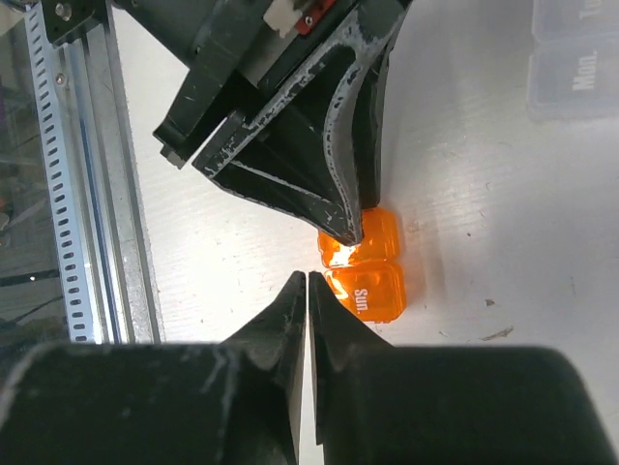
the orange box located at (x=370, y=290) distance (gripper tips): 5.5 cm
